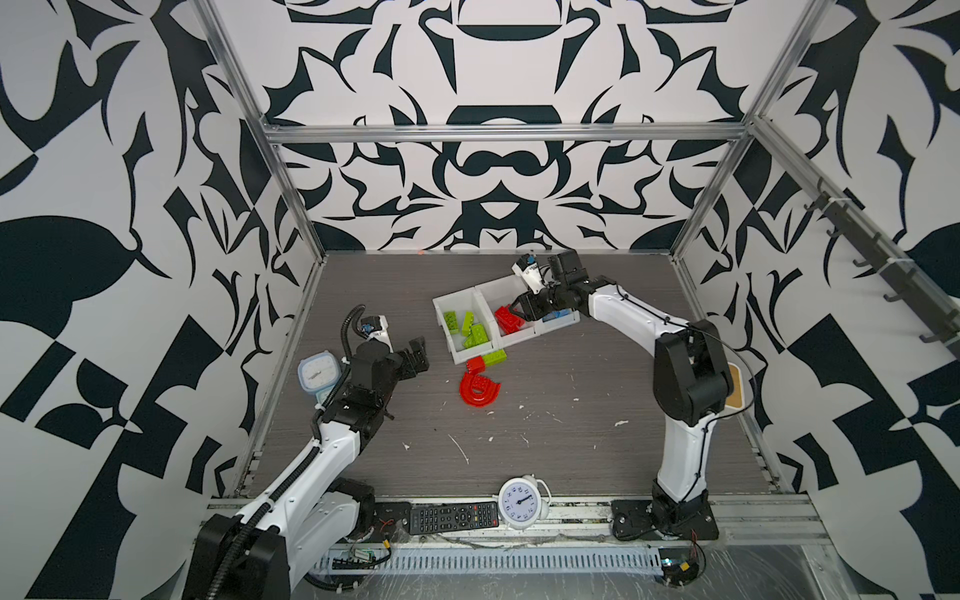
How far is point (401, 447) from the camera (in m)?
0.856
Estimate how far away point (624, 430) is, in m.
0.881
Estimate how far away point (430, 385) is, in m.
0.942
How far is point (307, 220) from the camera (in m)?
1.170
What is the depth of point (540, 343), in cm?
101.9
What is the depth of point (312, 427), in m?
0.563
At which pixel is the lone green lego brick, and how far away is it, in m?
(450, 316), 1.044 m
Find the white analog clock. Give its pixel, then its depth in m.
(523, 501), 0.757 m
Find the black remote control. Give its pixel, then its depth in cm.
(423, 518), 74.2 cm
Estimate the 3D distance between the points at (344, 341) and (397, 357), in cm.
16.4
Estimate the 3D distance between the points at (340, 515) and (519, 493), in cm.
35.0
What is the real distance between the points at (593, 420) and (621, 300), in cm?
37.0
